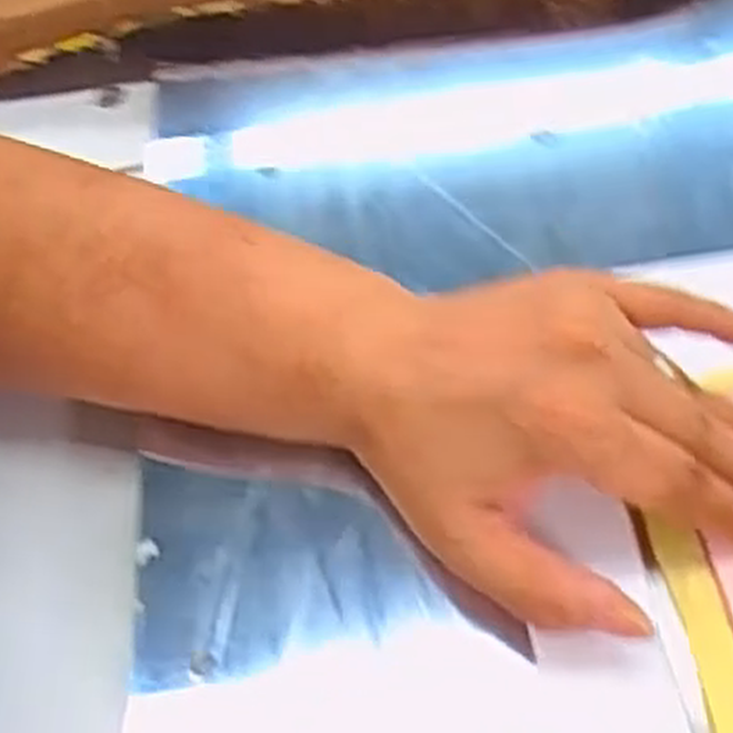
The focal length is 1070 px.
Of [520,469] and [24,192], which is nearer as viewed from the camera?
[520,469]

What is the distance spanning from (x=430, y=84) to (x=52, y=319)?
24.6 centimetres

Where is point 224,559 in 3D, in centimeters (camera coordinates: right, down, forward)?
(-4.6, 6.2, 36.3)

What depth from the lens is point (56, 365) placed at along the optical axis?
37.9 cm

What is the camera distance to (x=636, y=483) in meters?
0.319

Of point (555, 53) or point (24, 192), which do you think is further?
point (555, 53)

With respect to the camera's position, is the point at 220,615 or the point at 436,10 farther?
the point at 436,10

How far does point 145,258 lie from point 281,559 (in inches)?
4.38

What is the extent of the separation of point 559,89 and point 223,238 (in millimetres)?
226

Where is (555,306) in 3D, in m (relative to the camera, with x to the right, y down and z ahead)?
(0.060, -0.019, 0.338)

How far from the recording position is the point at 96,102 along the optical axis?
0.520 metres

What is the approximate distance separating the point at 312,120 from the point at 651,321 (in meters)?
0.247

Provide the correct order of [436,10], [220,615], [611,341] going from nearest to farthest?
1. [611,341]
2. [220,615]
3. [436,10]

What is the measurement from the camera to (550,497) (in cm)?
35.2

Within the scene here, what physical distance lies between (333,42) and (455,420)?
0.252 m

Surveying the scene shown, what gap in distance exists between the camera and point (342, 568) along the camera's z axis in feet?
1.187

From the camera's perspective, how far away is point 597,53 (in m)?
0.510

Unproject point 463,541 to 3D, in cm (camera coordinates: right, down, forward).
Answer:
(2.9, 5.2, 33.2)

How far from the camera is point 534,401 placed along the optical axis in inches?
12.40

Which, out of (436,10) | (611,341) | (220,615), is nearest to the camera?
(611,341)

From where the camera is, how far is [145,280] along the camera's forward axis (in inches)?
14.58

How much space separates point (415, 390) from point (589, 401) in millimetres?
59

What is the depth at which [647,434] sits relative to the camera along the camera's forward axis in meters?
0.320
